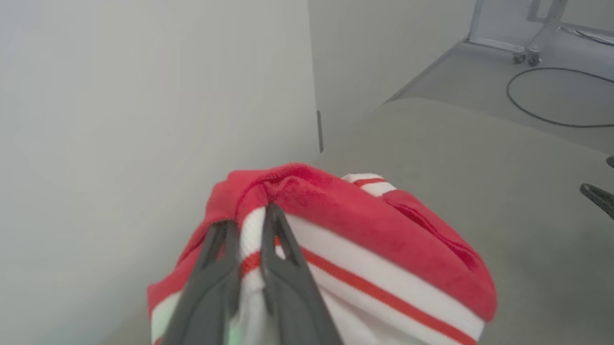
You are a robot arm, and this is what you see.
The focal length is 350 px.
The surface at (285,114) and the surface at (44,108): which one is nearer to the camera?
surface at (44,108)
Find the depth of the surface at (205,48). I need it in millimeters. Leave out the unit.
472
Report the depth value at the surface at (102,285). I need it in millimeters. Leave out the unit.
514
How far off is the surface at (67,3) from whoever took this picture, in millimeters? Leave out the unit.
315
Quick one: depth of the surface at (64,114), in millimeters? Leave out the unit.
364
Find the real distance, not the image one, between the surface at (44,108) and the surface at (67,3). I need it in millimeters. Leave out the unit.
118
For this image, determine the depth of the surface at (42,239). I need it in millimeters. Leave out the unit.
408
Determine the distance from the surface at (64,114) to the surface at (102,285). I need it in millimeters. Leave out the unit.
294
